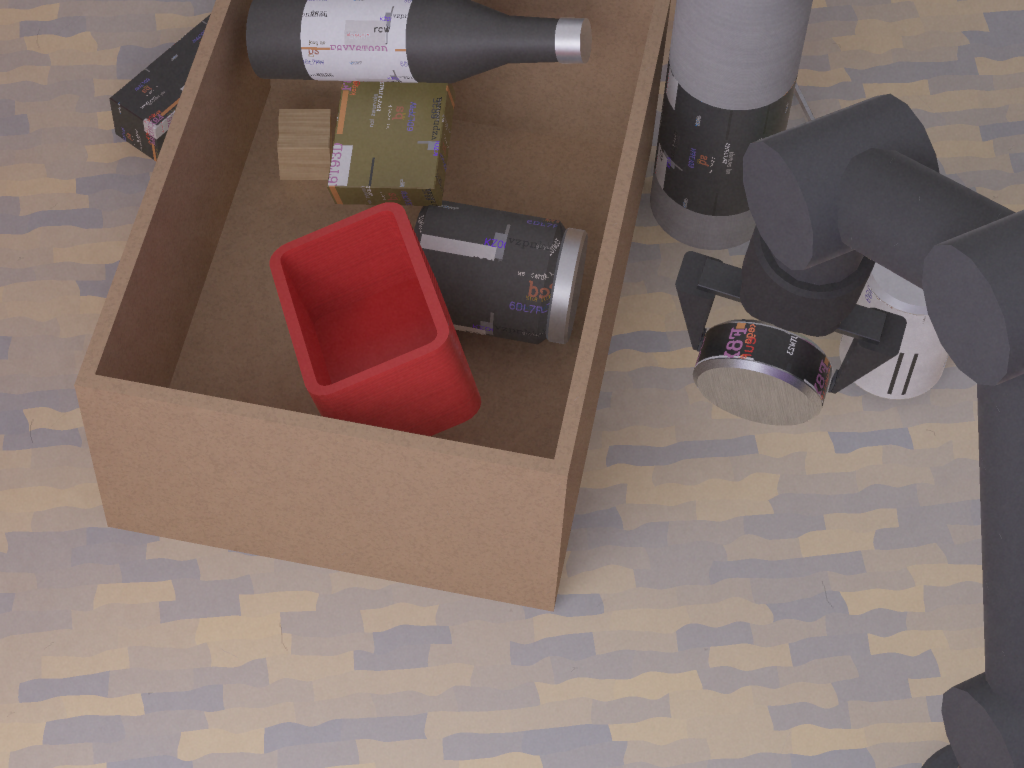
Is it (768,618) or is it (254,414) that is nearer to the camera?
(254,414)

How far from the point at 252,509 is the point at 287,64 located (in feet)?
1.030

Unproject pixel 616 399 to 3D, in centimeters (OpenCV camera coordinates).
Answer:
(7.2, 1.1, 155.0)

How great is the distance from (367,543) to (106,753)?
0.682ft

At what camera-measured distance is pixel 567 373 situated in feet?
5.109

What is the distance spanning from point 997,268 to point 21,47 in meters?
0.920

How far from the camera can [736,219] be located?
1598 millimetres

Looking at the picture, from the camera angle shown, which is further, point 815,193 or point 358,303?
point 358,303

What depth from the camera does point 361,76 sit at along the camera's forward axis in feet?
4.985

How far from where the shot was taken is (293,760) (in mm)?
1394

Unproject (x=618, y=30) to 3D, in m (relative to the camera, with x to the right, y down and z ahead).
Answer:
(0.074, -0.247, 1.566)

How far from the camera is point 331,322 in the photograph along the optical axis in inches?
59.02

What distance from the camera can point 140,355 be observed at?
144.6 centimetres

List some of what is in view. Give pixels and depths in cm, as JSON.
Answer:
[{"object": "can", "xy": [762, 372], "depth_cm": 139.5}, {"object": "jar", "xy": [504, 270], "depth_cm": 150.6}]

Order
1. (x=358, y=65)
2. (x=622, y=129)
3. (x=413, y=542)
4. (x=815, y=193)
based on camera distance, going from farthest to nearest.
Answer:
1. (x=622, y=129)
2. (x=358, y=65)
3. (x=413, y=542)
4. (x=815, y=193)

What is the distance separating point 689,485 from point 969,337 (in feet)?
1.509

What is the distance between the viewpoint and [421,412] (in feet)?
4.568

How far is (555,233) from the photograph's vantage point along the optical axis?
151.8cm
